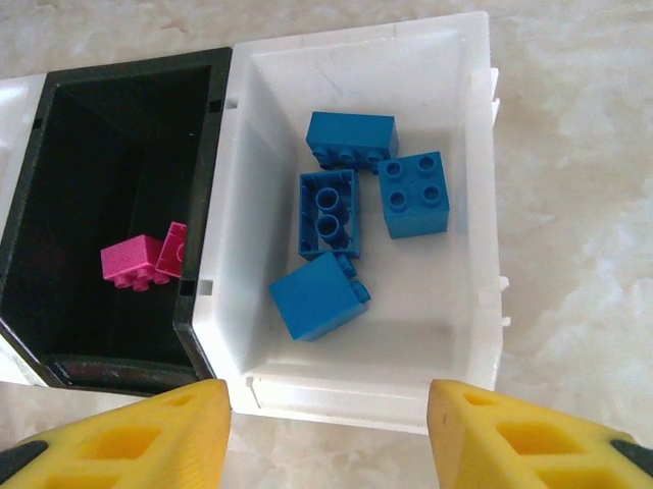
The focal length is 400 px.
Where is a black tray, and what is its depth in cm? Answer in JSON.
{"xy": [61, 113], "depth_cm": 23.2}
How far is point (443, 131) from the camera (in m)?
0.242
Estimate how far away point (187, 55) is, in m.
0.208
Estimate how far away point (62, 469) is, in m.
0.057
